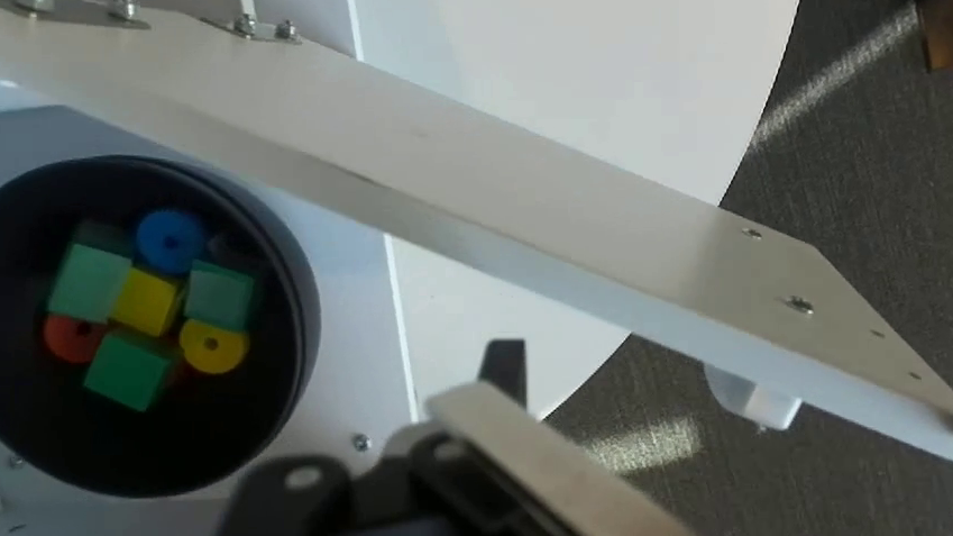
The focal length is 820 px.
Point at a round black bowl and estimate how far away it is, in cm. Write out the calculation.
Location: (141, 457)
Edges: (130, 155), (130, 498)
Apparent size = 498 − 155 = 343 px
True size ≈ 17.2 cm
Depth = focal length × true size ÷ apparent size = 820 × 17.2 ÷ 343 = 41.1 cm
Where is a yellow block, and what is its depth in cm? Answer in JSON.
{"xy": [146, 299], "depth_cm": 43.1}
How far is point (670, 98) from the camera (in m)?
0.492
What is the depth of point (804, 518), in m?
1.358
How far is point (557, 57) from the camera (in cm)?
48.4
